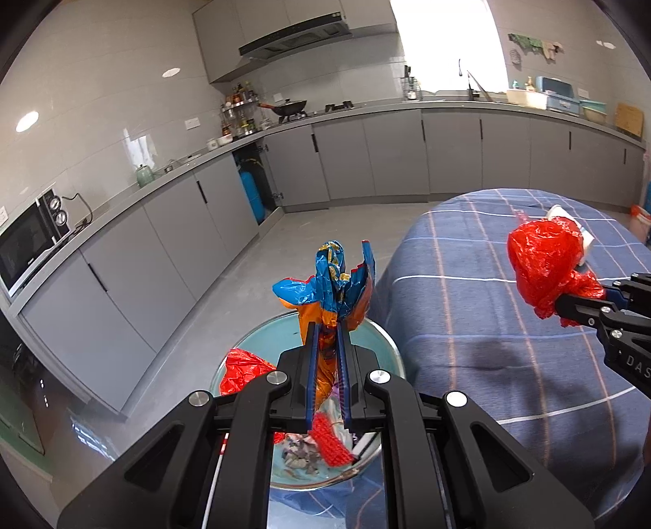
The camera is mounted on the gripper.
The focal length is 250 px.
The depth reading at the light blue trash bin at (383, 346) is 259 mm.
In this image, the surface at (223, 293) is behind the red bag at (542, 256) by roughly 1343 mm.
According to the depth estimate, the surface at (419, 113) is 1402 mm from the camera.
